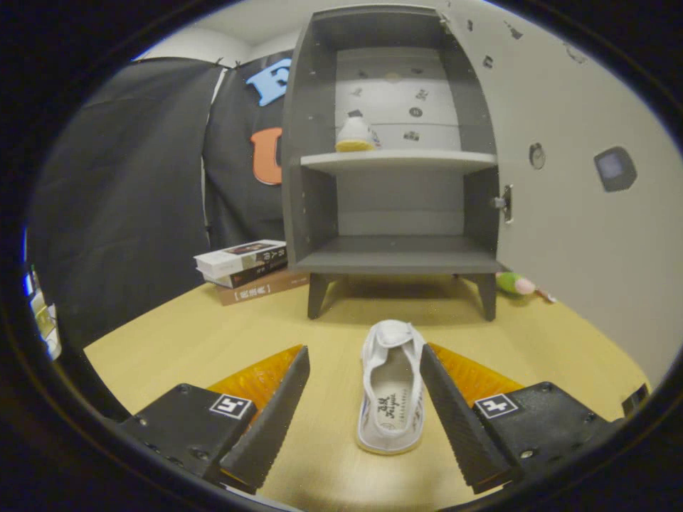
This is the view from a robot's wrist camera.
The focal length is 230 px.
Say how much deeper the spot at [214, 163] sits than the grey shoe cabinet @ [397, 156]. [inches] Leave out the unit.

21.2

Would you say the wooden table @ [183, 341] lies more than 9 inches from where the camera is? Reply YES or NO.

YES

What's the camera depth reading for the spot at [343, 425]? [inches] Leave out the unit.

6.9

